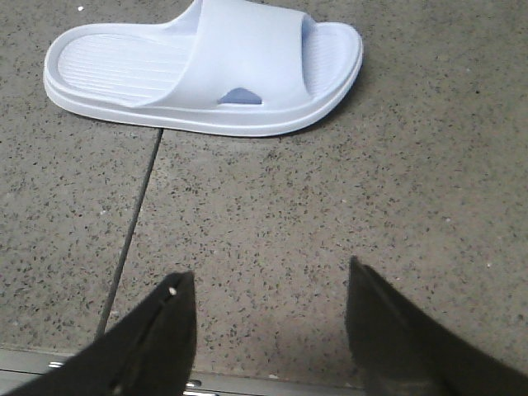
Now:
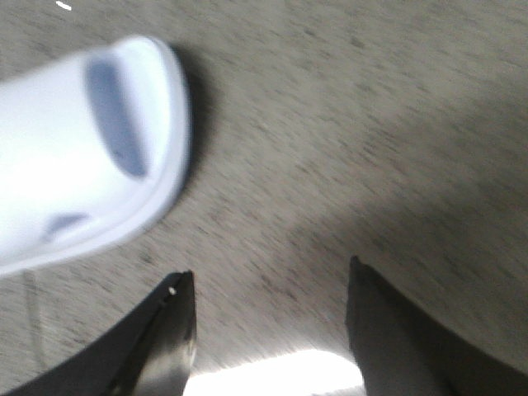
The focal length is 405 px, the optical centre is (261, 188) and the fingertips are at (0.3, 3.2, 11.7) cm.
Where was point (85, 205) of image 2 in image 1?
[266, 91]
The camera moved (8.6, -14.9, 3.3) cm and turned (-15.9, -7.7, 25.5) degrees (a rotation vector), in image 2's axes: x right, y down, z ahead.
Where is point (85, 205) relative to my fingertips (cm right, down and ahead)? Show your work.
Match in image 1: (266, 91)
Lens distortion: small
With the camera's turn undone = (266, 91) rotated by (15.9, 7.7, -25.5) degrees = (249, -41)
Disparity in y = -41 - 205 = -246 px
Pixels from centre = -41 - 188 = -229 px
Depth = (focal length · move down - pixels from centre · move ahead) / disparity = (405 · (-14.9) - (-229) · 3.3) / (-246) = (-6034.5 - (-755.7)) / (-246) = -5278.8 / (-246) = 21.5 cm
Right of the camera = (x - centre x) · depth / focal length = (85 - 261) · 21.5 / 405 = -9.3 cm
Down from the camera = (y - centre y) · depth / focal length = (205 - 188) · 21.5 / 405 = 0.9 cm
Offset = (right, down, depth) - fingertips = (-9.3, 0.9, 21.5) - (0.3, 3.2, 11.7) = (-9.6, -2.3, 9.8) cm
Would closing now pinch that exact spot? no
